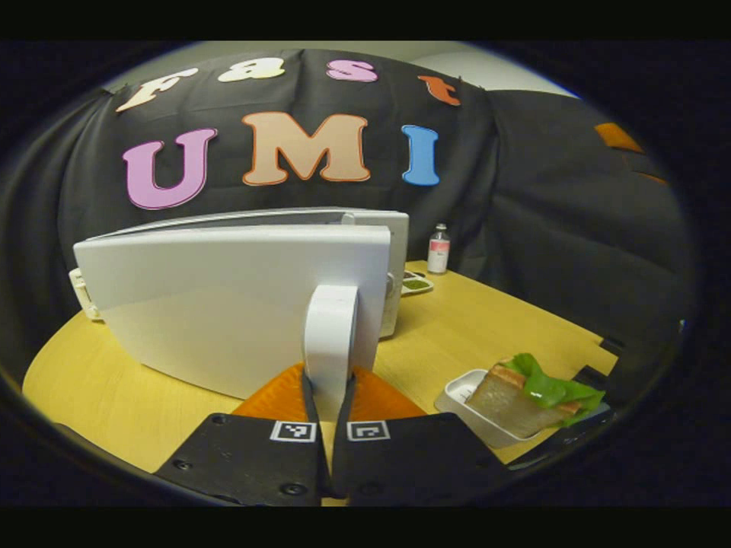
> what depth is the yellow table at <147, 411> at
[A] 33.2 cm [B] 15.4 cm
B
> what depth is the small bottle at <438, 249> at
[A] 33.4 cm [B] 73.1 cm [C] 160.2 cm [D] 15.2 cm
B
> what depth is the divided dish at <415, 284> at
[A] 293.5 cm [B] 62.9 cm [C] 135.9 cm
B
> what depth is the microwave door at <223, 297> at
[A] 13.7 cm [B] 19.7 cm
A
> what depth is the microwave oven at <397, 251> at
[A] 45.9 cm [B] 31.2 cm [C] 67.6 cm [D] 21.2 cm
B
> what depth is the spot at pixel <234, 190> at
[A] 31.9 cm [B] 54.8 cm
B
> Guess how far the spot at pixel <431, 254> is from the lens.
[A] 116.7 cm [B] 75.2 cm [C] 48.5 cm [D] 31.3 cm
B
